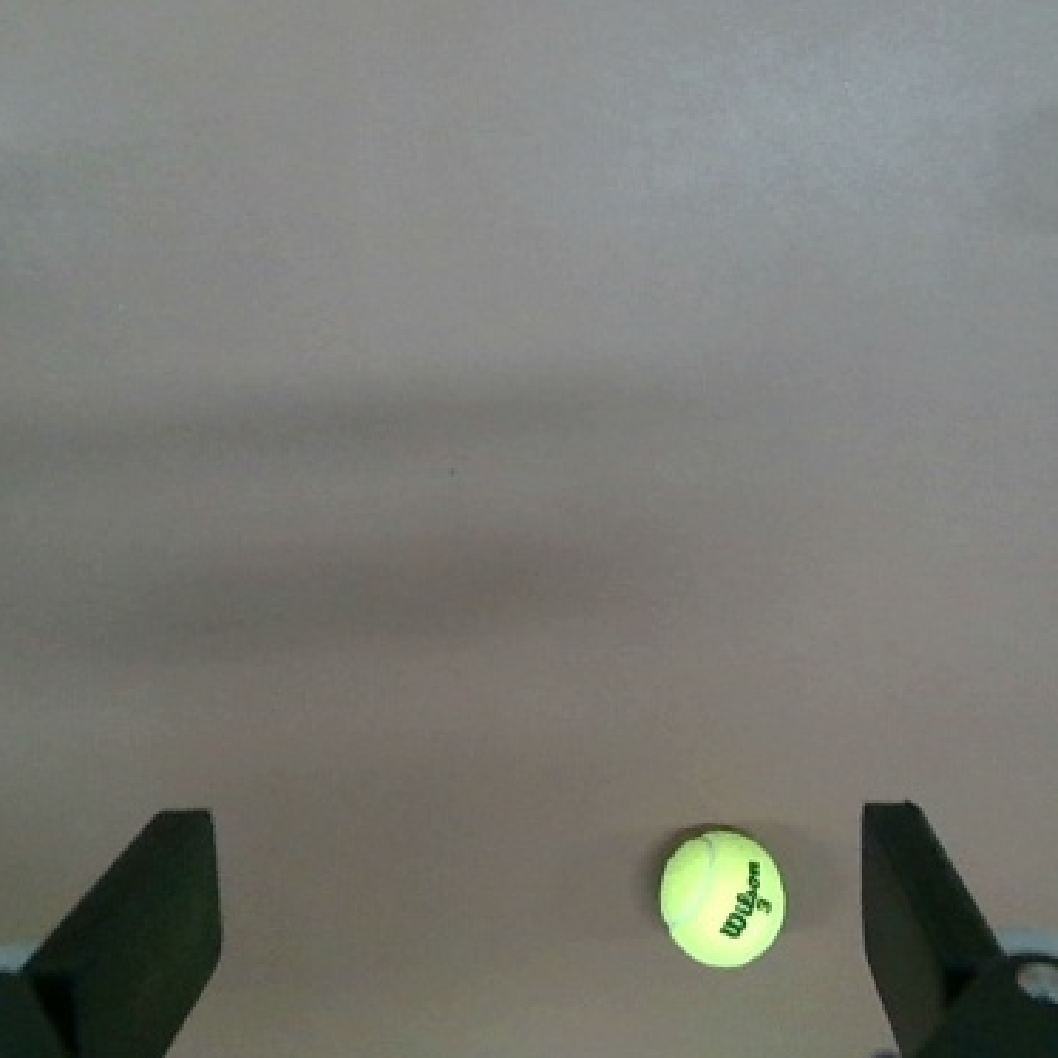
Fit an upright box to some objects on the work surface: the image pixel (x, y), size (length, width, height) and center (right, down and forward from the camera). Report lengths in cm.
1. yellow tennis ball: [721, 897]; [6.1, 5.7, 6.5]; [10.5, 19.3, 61.3] cm

